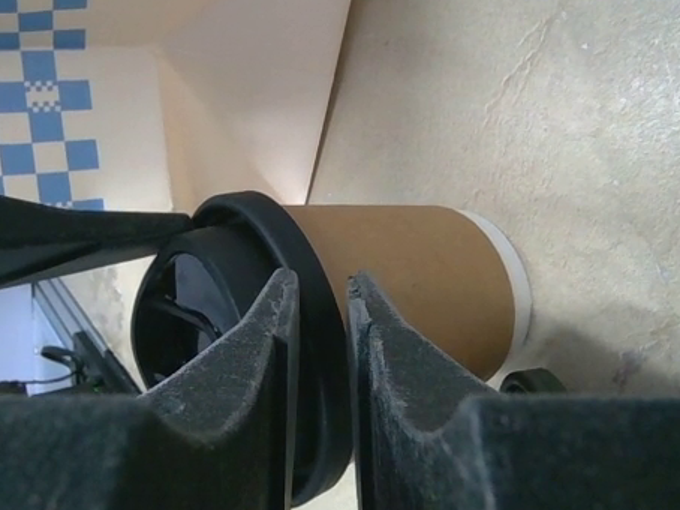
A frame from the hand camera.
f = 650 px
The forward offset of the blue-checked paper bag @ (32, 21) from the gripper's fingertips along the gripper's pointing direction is 11.8cm.
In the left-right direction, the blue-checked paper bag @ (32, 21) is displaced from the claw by 10.6cm to the left.
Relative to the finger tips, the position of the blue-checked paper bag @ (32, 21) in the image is higher.
